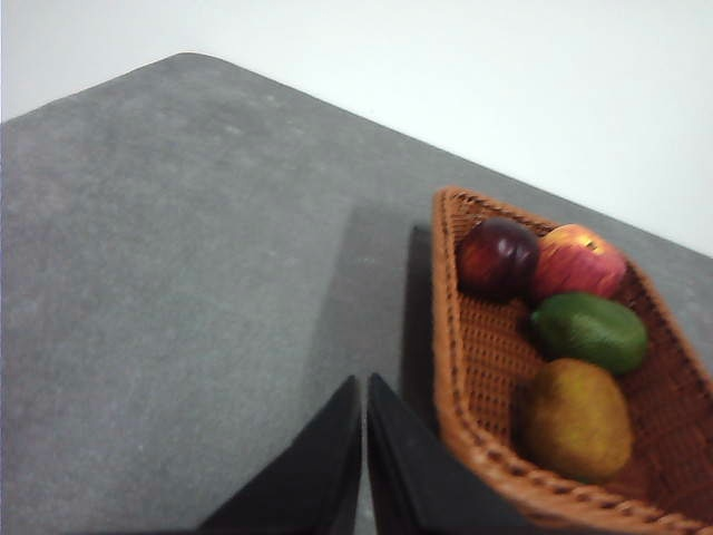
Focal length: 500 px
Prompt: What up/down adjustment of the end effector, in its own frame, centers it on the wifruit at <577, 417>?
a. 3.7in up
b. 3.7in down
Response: b

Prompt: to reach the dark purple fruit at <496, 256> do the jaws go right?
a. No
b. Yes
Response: b

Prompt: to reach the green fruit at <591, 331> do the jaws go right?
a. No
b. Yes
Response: b

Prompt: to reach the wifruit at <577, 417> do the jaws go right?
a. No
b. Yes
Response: b

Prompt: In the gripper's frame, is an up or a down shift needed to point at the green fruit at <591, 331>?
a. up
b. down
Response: b

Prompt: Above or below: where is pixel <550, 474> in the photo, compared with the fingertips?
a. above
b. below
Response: b

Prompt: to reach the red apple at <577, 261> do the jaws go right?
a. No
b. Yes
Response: b

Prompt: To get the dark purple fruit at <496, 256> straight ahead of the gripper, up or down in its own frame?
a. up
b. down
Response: b

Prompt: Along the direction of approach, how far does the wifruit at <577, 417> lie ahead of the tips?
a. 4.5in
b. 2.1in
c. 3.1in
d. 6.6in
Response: a

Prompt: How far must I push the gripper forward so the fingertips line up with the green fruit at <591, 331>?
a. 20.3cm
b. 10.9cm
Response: a

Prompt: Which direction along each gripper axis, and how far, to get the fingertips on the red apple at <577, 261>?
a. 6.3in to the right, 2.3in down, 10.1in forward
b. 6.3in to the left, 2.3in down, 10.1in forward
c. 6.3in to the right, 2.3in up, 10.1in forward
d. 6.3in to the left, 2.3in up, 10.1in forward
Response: a

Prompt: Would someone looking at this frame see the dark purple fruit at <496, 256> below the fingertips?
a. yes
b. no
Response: b

